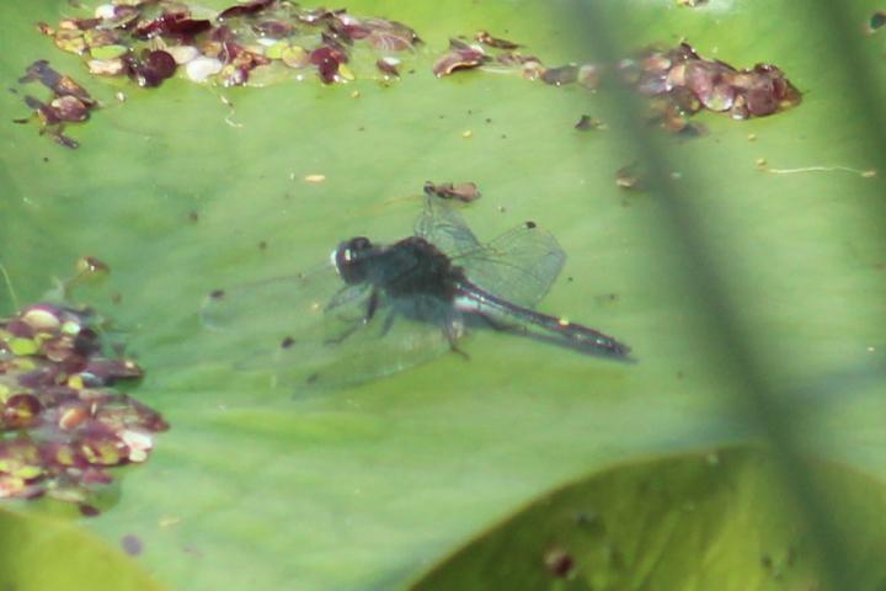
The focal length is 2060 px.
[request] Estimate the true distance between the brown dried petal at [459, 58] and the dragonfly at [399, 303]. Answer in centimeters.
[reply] 3.7cm
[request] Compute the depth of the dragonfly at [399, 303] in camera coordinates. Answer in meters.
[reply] 0.215m
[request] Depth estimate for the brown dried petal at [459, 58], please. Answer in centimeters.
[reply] 23.8cm
